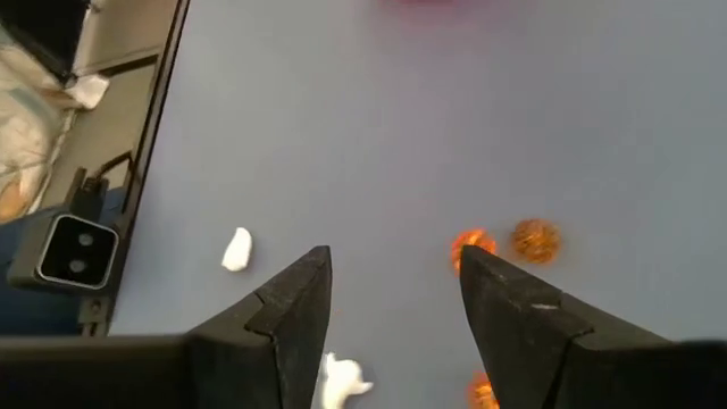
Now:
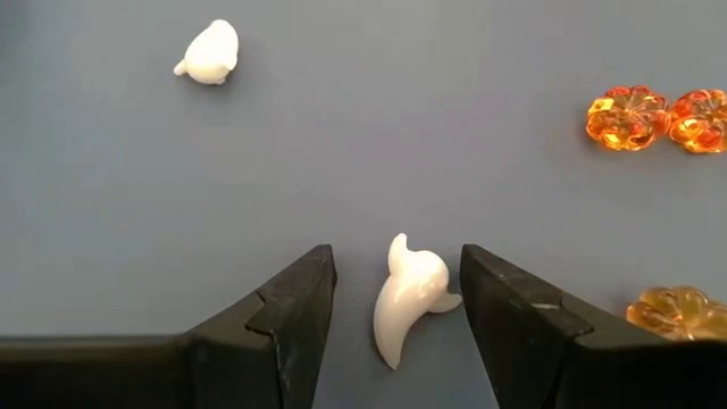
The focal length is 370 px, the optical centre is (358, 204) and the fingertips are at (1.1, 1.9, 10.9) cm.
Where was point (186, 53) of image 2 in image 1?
[226, 253]
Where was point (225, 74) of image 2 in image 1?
[244, 266]
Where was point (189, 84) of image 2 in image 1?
[228, 270]
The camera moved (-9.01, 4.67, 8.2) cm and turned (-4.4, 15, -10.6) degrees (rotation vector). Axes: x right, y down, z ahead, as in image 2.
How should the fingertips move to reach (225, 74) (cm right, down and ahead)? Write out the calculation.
Same point in image 1: (244, 266)
Lens distortion: small
Without the rotation = (244, 266) rotated by (4.4, -15, 10.6) degrees = (119, 209)
Disparity in y = 209 - 74 = 135 px
Pixels from centre = 209 - 204 = 5 px
Depth = (focal length · move down - pixels from centre · move ahead) / disparity = (370 · 4.67 - 5 · 8.2) / 135 = (1727.9 - 41) / 135 = 1686.9 / 135 = 12.5 cm
Right of the camera = (x - centre x) · depth / focal length = (225 - 358) · 12.5 / 370 = -4.5 cm
Down from the camera = (y - centre y) · depth / focal length = (74 - 204) · 12.5 / 370 = -4.4 cm
From the fingertips = (right, down, depth) - fingertips = (-4.5, -4.4, 12.5) - (1.1, 1.9, 10.9) = (-5.6, -6.3, 1.6) cm
Between the fingers? no
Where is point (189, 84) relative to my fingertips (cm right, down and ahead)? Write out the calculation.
Same point in image 1: (228, 270)
Lens distortion: small
Without the rotation = (228, 270) rotated by (4.4, -15, 10.6) degrees = (98, 210)
Disparity in y = 210 - 84 = 126 px
Pixels from centre = 210 - 204 = 6 px
Depth = (focal length · move down - pixels from centre · move ahead) / disparity = (370 · 4.67 - 6 · 8.2) / 126 = (1727.9 - 49.2) / 126 = 1678.7 / 126 = 13.3 cm
Right of the camera = (x - centre x) · depth / focal length = (189 - 358) · 13.3 / 370 = -6.1 cm
Down from the camera = (y - centre y) · depth / focal length = (84 - 204) · 13.3 / 370 = -4.3 cm
From the fingertips = (right, down, depth) - fingertips = (-6.1, -4.3, 13.3) - (1.1, 1.9, 10.9) = (-7.2, -6.2, 2.4) cm
Between the fingers? no
